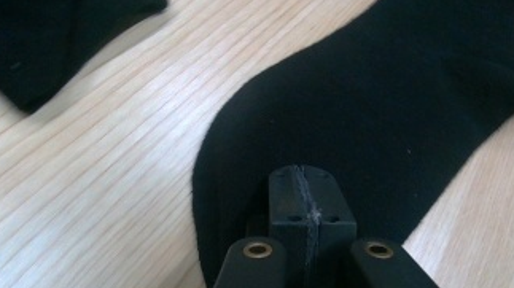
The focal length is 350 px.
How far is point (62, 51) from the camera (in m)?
0.112
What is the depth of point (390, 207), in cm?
11.0
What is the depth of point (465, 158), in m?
0.141
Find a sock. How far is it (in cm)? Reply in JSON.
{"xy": [379, 107], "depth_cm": 13.8}
